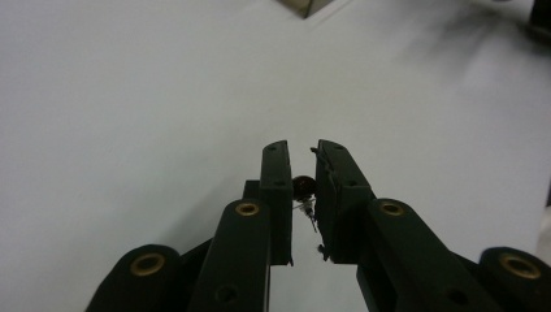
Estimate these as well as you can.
the small dark round component located at 303,189 depth (cm): 10
pixel 355,222 depth (cm): 8
pixel 99,20 depth (cm): 22
pixel 161,17 depth (cm): 23
pixel 549,130 depth (cm): 24
pixel 530,178 depth (cm): 21
pixel 469,198 vs pixel 220,189 depth delta (cm): 3
direct distance the small dark round component located at 303,189–pixel 220,189 (cm): 8
